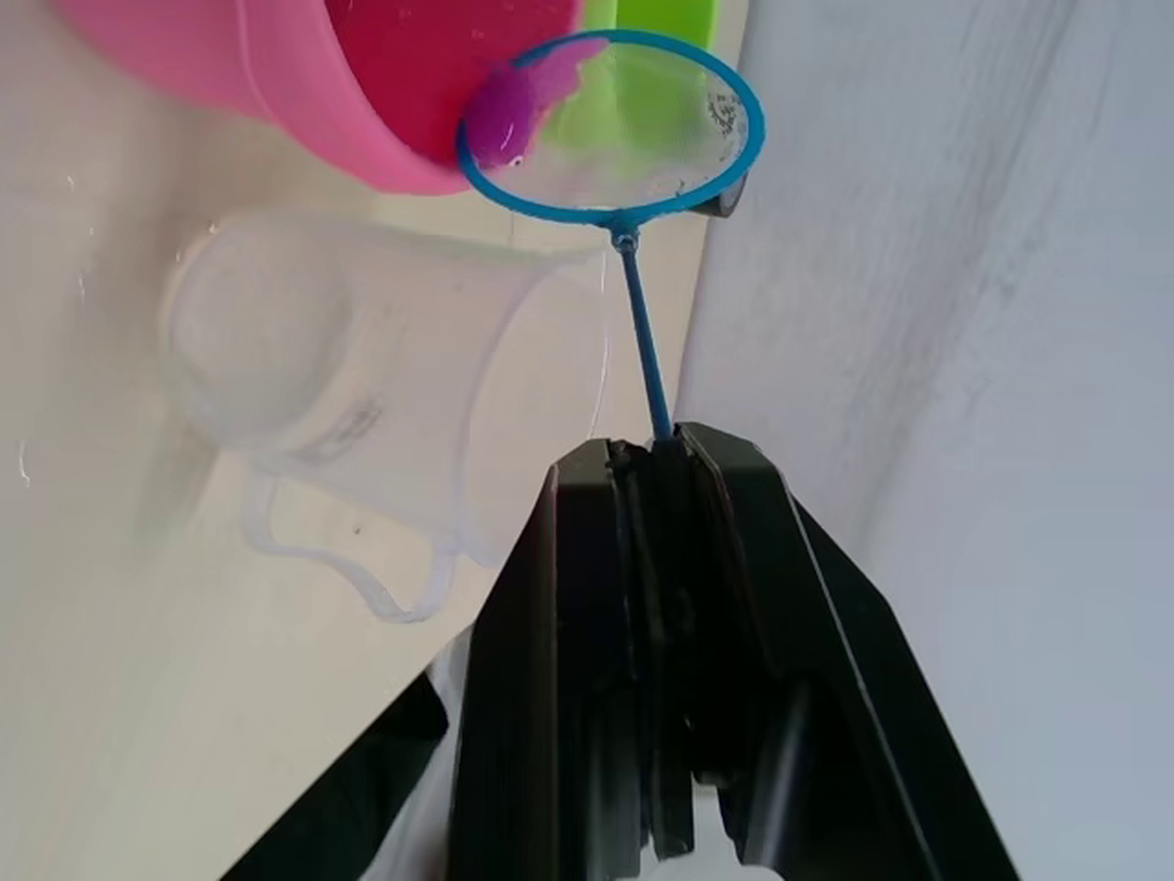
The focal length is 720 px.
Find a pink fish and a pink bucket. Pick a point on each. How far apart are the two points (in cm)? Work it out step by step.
Pink fish: at (507, 109), depth ≈ 16.2 cm
Pink bucket: at (266, 59), depth ≈ 13.3 cm
Difference in the image plane ≈ 4.2 cm
Depth difference = 16.2 − 13.3 = 2.9 cm
Straight-line distance = √(difference in the image plane² + depth difference²) = √(4.2² + 2.9²) = 5.1 cm
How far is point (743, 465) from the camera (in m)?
0.074
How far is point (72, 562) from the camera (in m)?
0.215
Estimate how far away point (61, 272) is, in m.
0.188
